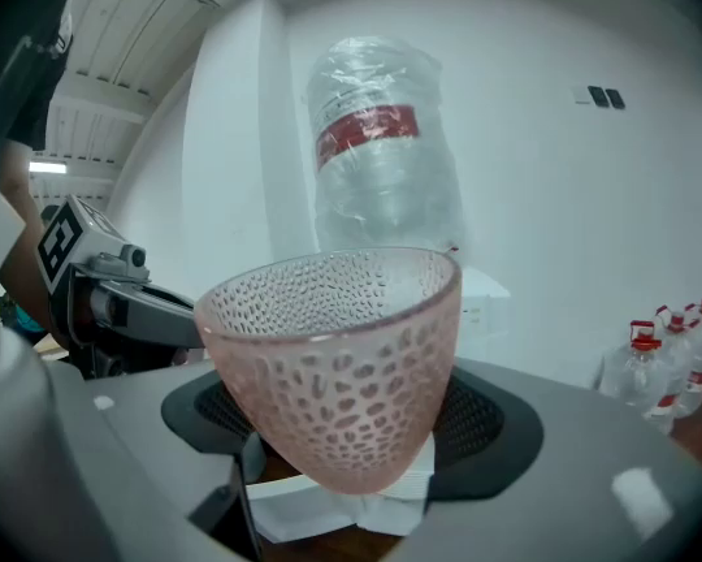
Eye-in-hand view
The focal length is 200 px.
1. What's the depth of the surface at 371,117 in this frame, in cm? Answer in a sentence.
The estimated depth of the surface at 371,117 from the camera is 24.5 centimetres.
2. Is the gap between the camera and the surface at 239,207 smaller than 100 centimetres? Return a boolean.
true
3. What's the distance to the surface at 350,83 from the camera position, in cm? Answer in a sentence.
Looking through the camera, the surface at 350,83 is about 24.5 centimetres away.
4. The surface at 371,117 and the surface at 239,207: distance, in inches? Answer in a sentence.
The surface at 371,117 and the surface at 239,207 sit about 21.0 inches from each other.
